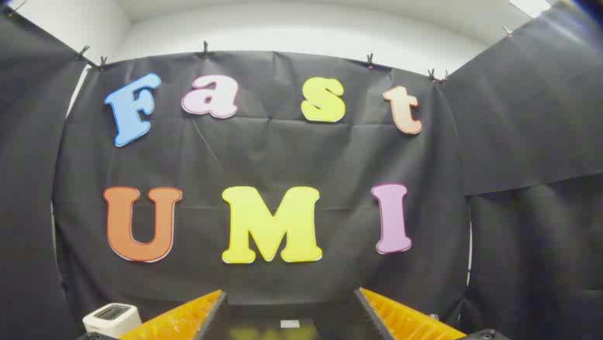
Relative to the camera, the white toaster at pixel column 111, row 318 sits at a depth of 42cm.
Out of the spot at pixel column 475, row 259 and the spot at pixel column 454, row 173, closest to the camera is the spot at pixel column 475, row 259.
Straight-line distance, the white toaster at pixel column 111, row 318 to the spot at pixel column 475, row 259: 141cm.
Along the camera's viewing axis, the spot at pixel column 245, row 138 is 93cm out.
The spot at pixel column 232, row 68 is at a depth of 103cm.
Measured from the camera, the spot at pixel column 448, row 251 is 89cm away.
